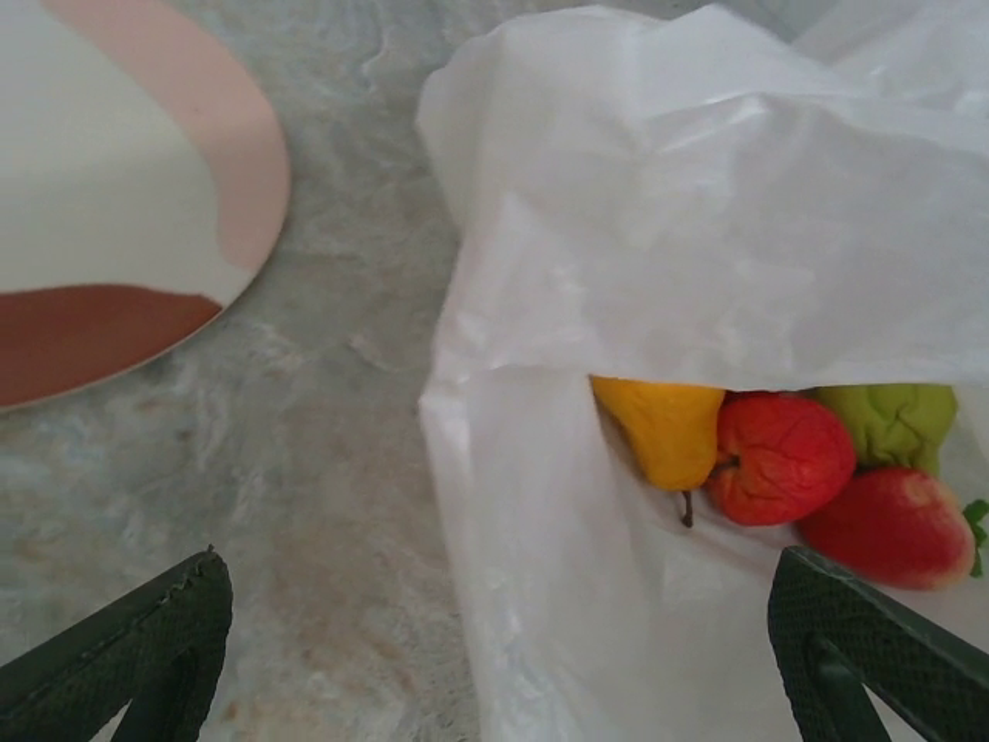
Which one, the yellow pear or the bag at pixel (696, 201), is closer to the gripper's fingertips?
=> The bag
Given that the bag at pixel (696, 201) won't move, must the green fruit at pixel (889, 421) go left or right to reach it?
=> Left
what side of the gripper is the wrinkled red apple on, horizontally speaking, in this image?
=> Right
